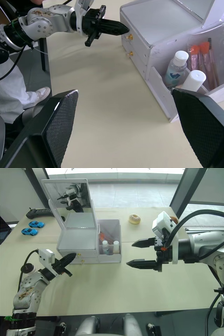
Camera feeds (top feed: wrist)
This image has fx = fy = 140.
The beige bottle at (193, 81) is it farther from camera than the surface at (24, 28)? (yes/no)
no

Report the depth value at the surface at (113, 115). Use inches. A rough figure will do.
The camera is 13 in from the surface at (113, 115).

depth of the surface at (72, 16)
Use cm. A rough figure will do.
That's 33 cm.

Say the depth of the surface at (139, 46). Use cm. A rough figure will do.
Roughly 31 cm from the viewpoint.

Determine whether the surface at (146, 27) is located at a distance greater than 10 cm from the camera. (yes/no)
yes

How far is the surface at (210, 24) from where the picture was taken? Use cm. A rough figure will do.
29 cm, roughly.

